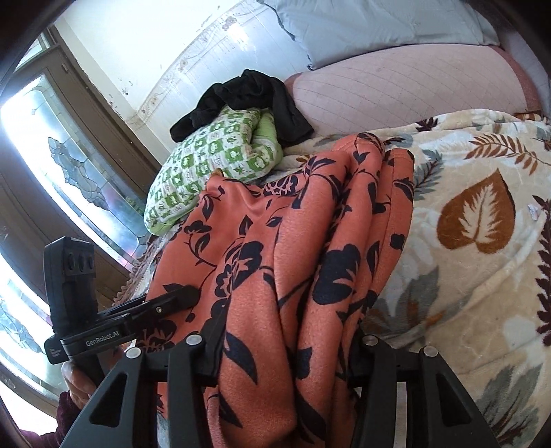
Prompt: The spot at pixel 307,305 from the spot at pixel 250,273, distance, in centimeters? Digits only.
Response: 2.8

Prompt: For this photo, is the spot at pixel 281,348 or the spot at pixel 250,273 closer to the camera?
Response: spot at pixel 281,348

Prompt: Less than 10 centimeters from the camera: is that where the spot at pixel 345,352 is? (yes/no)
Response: yes

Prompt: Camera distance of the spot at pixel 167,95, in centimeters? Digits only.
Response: 75.8

